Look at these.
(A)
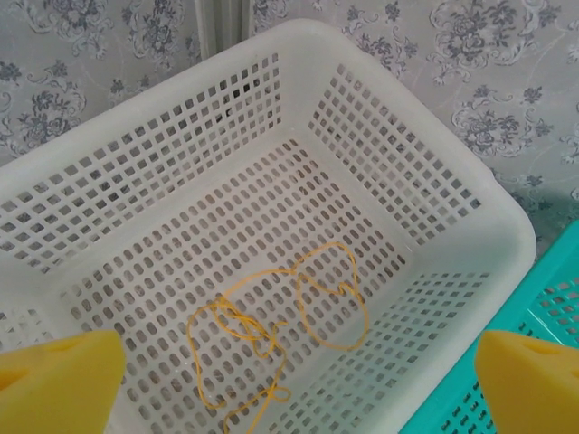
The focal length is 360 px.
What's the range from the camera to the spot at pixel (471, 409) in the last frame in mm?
303 mm.
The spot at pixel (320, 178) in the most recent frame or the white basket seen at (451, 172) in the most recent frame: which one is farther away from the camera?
The spot at pixel (320, 178) in the most recent frame.
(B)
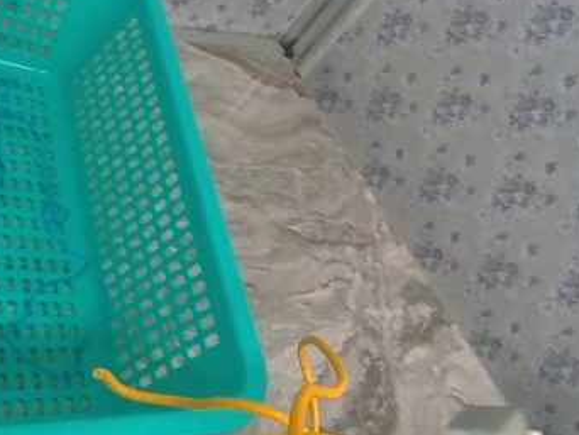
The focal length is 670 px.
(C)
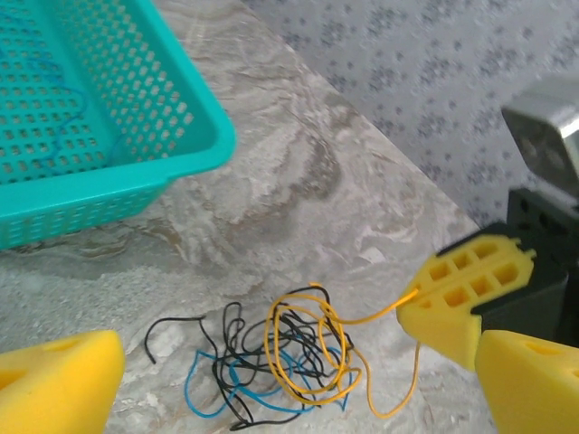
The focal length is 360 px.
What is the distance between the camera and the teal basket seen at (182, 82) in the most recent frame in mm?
244 mm.
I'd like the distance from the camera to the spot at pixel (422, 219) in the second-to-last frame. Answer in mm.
764 mm.
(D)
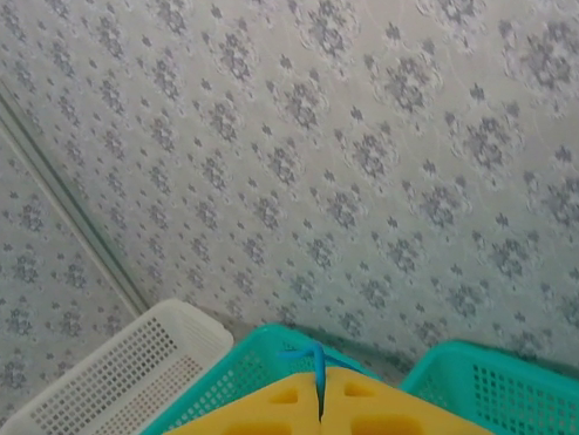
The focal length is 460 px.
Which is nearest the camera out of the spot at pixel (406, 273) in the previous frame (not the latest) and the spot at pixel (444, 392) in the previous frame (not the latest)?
The spot at pixel (444, 392) in the previous frame (not the latest).
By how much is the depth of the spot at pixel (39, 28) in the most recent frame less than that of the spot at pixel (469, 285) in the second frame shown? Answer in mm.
117 mm.
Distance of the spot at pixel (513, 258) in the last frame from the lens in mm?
445 mm.
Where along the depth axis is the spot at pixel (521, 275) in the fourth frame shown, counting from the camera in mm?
450 mm.
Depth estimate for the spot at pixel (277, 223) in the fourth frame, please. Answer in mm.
601 mm.
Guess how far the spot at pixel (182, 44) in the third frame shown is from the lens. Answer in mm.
436 mm.
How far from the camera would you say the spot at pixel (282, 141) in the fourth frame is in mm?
514 mm.
